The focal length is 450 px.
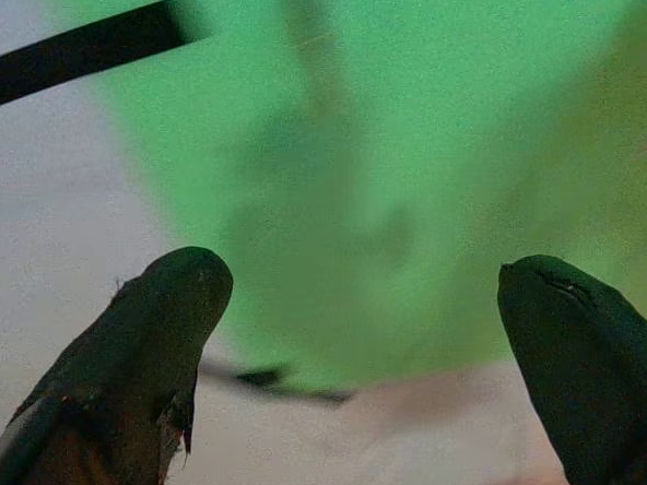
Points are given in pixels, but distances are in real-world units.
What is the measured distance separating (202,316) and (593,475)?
7.0 centimetres

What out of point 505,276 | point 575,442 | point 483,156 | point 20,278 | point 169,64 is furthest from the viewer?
point 20,278

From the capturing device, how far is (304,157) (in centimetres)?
22.2

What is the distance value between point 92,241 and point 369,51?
0.18m

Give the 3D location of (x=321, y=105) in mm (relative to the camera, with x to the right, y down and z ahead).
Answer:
(-1, -64, 205)

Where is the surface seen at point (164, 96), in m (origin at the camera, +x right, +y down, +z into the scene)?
(-0.072, -0.066, 0.199)

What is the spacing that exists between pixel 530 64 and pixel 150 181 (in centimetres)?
19.1

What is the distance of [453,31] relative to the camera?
0.19 meters

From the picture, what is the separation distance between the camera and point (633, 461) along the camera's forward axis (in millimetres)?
60

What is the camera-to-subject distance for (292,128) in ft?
0.69

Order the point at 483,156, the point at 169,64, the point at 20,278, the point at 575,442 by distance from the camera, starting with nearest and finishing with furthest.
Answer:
the point at 575,442 < the point at 169,64 < the point at 483,156 < the point at 20,278

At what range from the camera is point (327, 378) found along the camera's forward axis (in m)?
0.34

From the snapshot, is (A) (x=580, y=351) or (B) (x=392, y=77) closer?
(A) (x=580, y=351)

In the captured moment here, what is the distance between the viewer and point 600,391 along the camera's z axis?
0.216 feet

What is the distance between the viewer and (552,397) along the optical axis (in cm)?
7.6

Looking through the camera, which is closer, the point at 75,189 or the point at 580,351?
the point at 580,351

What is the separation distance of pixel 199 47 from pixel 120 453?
0.17m

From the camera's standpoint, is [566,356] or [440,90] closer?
[566,356]

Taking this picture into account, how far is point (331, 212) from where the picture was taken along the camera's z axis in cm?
24.5

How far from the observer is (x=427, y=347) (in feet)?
1.06

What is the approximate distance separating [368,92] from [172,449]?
171mm

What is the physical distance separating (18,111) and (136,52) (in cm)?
6.6

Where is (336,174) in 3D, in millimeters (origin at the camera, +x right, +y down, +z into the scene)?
(6, -35, 229)
